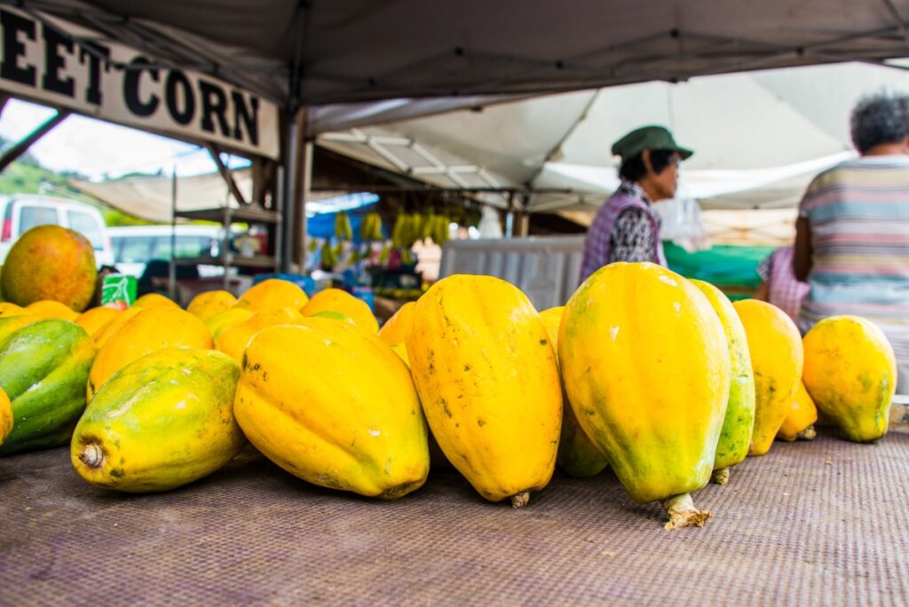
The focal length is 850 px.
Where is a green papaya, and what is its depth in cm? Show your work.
Position in the image: (736, 389)
Endpoints: (718, 289), (727, 480)
Span in the image = √((727 - 718)² + (480 - 289)²) = 191 px
Physical span ≈ 22.1 cm
Depth = focal length · physical span / span in the image = 850 · 22.1 / 191 = 98.4 cm
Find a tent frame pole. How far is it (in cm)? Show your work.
Position in the image: (288, 194)
Endpoints: (285, 271), (292, 114)
Span in the image = √((292 - 285)² + (271 - 114)²) = 157 px
Physical span ≈ 61.6 cm
Depth = focal length · physical span / span in the image = 850 · 61.6 / 157 = 333.5 cm
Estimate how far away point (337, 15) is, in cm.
250.7
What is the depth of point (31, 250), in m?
1.413
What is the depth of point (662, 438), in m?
0.901
